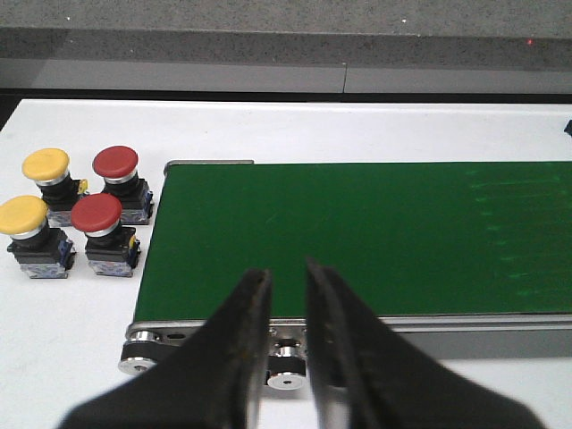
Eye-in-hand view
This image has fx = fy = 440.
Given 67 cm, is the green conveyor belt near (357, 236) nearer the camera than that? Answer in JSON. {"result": true}
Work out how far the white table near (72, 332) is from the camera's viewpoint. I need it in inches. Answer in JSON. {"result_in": 14}
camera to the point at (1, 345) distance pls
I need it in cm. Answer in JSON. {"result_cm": 34}
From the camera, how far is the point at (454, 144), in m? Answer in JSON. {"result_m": 0.52}
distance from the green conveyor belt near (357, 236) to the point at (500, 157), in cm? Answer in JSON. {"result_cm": 26}
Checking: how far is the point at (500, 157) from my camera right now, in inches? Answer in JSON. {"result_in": 20}
